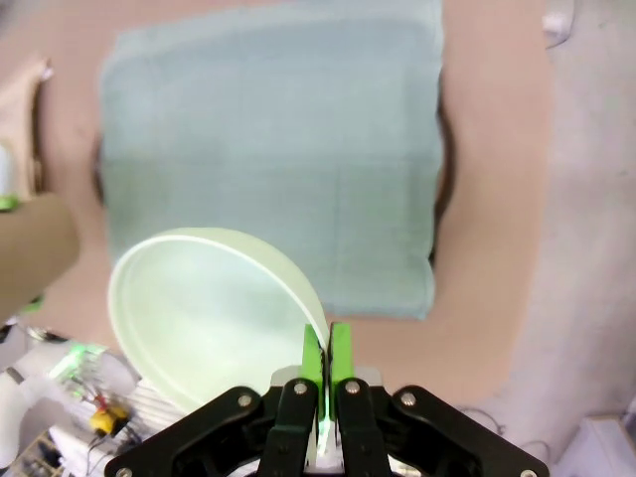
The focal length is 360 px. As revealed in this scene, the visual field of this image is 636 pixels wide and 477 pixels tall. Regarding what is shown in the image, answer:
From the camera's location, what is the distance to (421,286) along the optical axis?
0.38 meters

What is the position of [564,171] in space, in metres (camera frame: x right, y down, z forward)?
(0.911, -0.275, 1.104)

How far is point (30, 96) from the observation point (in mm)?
391

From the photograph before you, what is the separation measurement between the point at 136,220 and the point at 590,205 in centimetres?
146.7

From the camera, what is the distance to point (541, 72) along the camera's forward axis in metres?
0.30

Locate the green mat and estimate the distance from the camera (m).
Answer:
(279, 139), 0.365 m

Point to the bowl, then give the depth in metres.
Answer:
(200, 309), 0.184 metres

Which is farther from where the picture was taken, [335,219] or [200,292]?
[335,219]

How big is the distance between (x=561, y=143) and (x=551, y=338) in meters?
0.82

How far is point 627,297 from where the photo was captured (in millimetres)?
1172

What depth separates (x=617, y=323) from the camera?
121.5 cm

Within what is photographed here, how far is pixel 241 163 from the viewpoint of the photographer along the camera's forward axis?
0.38 m

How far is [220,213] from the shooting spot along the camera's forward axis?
1.336 ft

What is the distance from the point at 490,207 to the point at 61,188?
0.59m

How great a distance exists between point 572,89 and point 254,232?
1.30m

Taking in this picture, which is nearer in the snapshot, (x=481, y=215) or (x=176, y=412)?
(x=481, y=215)

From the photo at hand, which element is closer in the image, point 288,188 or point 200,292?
point 200,292

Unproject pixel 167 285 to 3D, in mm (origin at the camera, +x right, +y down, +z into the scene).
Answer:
(-78, 21, 174)

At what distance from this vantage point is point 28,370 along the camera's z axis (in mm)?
641
